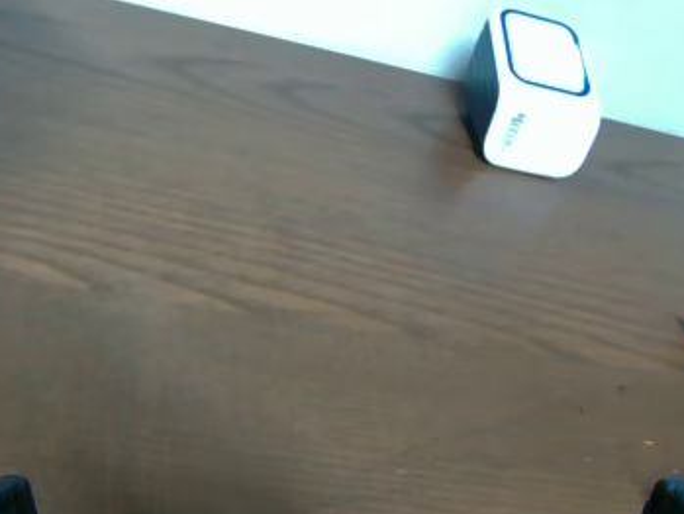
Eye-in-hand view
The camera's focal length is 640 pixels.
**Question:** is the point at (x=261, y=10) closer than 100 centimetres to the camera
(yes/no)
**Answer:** yes

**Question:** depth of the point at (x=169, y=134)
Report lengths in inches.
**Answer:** approximately 16.6 inches

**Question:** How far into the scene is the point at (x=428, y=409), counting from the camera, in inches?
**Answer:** approximately 12.0 inches

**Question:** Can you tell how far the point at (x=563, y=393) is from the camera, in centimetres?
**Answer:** approximately 33.8 centimetres

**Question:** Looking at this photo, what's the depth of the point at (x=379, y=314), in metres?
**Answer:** approximately 0.346 metres

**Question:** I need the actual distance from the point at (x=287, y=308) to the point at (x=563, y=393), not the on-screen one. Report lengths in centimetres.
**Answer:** approximately 15.4 centimetres

